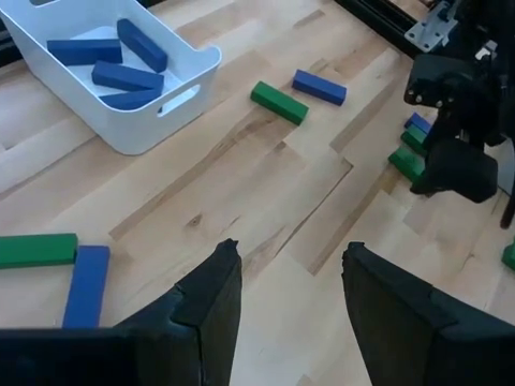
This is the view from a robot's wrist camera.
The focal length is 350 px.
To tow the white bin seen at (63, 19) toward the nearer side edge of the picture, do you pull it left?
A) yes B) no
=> A
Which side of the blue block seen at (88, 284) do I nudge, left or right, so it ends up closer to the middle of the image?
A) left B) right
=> A
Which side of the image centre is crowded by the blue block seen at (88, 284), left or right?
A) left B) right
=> A
